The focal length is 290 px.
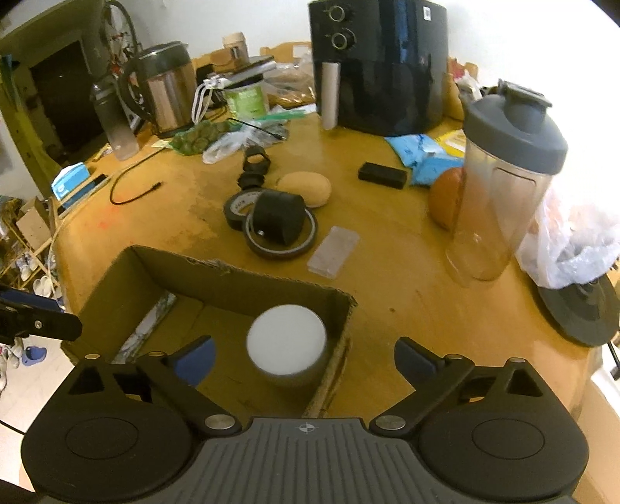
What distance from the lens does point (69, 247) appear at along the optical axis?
410 millimetres

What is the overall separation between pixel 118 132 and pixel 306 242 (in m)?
0.644

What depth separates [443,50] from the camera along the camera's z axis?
1.311 feet

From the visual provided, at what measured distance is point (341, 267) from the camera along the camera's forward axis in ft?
1.008

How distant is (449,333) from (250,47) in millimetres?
1318

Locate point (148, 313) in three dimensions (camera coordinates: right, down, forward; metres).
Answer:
(-0.169, 0.047, 0.276)

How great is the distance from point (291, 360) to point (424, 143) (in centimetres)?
42.8

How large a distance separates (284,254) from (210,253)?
3.95 inches

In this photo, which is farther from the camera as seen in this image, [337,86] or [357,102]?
[357,102]

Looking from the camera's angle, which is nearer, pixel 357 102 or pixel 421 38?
pixel 421 38

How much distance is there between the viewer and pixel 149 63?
50.8 centimetres

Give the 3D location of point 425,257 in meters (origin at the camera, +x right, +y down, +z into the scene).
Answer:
(0.132, -0.014, 0.305)

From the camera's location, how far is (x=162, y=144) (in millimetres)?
570

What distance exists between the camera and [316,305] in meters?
0.216

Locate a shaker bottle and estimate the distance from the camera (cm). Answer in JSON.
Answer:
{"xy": [503, 186], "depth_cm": 17.5}

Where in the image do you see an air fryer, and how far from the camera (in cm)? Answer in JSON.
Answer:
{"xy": [379, 66], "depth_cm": 40.1}

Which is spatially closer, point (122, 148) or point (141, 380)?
point (141, 380)

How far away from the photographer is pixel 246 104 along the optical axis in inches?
22.47

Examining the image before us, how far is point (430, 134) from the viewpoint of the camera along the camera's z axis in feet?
1.656
